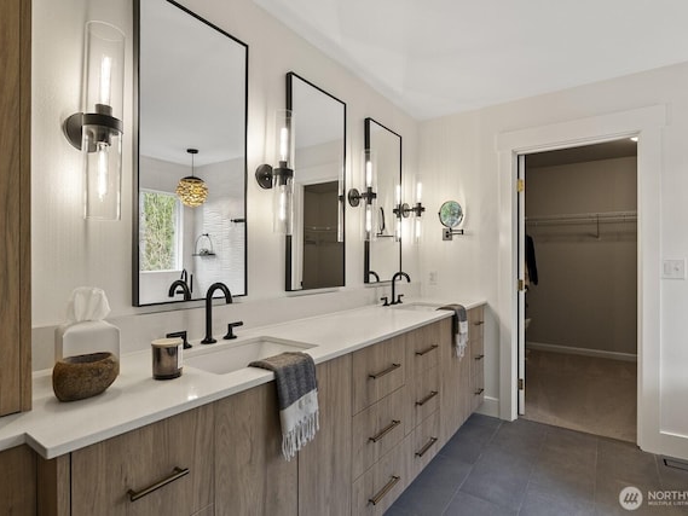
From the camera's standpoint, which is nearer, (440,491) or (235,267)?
(235,267)

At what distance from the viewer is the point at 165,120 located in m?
1.53

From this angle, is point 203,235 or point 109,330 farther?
point 203,235

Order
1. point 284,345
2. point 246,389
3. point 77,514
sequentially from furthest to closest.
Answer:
point 284,345 → point 246,389 → point 77,514

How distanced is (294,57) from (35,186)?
1.47 m

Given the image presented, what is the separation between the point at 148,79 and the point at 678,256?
308 centimetres

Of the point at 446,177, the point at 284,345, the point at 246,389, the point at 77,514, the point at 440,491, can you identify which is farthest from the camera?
the point at 446,177

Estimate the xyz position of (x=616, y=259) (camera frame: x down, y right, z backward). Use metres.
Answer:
(0.02, 3.25, -4.59)

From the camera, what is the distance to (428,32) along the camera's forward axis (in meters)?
2.13

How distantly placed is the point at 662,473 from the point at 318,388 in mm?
2308

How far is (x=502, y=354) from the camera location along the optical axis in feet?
9.96

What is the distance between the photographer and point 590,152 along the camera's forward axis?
431cm

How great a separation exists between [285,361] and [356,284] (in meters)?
1.46

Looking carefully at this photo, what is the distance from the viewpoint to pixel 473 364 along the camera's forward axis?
2842 mm

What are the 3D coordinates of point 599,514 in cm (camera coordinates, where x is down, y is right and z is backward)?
(127, 126, -190)

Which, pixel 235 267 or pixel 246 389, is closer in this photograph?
pixel 246 389

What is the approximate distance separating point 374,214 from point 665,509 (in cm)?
224

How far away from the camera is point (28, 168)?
0.91 meters

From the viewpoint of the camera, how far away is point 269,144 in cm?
196

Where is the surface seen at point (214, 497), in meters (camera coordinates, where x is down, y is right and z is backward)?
(0.63, -0.34, -1.01)

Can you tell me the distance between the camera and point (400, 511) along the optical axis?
1916mm

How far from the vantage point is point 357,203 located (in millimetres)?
2637

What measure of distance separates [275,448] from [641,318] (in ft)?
8.37
